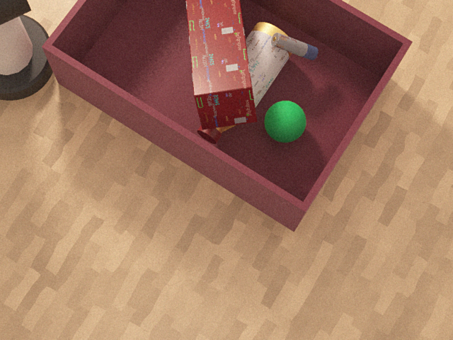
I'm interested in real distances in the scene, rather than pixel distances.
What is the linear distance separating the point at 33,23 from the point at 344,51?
426 mm

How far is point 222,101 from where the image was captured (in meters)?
0.962

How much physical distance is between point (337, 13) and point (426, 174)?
0.813ft

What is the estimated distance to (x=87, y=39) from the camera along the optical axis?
108.2cm

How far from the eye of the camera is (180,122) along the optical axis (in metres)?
1.089

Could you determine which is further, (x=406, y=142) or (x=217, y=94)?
(x=406, y=142)

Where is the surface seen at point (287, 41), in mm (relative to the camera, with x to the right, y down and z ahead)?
(79, -167, 1044)

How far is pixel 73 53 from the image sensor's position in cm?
106.8

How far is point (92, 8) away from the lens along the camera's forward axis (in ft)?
3.407

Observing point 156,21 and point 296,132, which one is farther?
point 156,21

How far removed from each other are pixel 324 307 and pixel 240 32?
1.200ft

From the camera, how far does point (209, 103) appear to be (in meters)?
0.963

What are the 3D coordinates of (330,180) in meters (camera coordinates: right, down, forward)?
(0.140, 0.015, 1.076)

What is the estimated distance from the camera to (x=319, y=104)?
1.102 m

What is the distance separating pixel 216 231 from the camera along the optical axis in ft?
3.454

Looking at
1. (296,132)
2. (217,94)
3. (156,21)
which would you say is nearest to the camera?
(217,94)

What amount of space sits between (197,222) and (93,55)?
0.277 m
